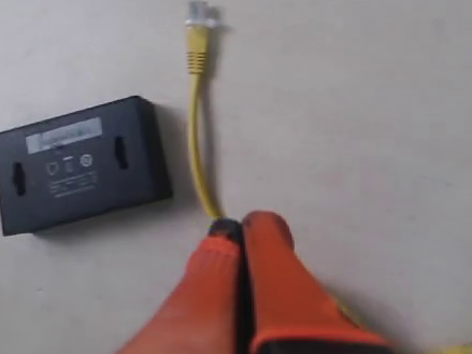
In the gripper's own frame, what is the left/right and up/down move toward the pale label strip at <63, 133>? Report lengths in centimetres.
To line the gripper up with the pale label strip at <63, 133> in its own frame, it should move 8.8 cm to the left and 2.8 cm down.
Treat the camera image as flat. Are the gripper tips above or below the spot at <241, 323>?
In the camera image, the gripper tips are above the spot at <241, 323>.
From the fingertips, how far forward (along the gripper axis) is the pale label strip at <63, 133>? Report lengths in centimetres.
The pale label strip at <63, 133> is 14.8 cm ahead.
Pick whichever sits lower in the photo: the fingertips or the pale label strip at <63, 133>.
In the photo, the fingertips appear lower than the pale label strip at <63, 133>.
